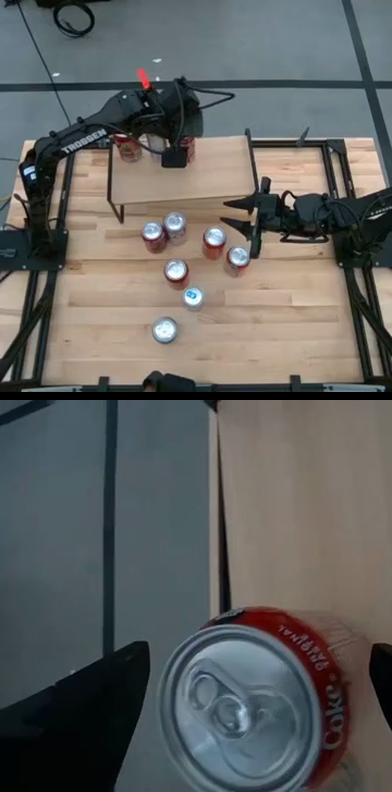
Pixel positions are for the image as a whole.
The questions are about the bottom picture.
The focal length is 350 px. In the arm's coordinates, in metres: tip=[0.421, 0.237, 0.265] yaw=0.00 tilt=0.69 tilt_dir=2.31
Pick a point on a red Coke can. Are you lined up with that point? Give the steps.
Red Coke can: at (256, 700)
Going straight down, the gripper lands at: (264, 660)
Gap right in the image ≈ 0.002 m
Gap up in the image ≈ -0.010 m
Image right, in the arm's axes = (cos(yaw), sin(yaw)) = (cos(0.00), sin(0.00)) = (1.000, 0.000)
Image up, in the arm's axes = (-sin(yaw), cos(yaw)) = (0.000, 1.000)
Move = gap right × image right + gap up × image up = 0.002 × (1.000, 0.000) + (-0.010) × (0.000, 1.000) = (0.002, -0.010) m
New position = tip + move = (0.421, 0.237) + (0.002, -0.010) = (0.423, 0.227) m
Length of the move = √(0.002² + (-0.010)²) = 0.010 m
Lined up (within 0.02 m)? 0.010 < 0.02, so yes
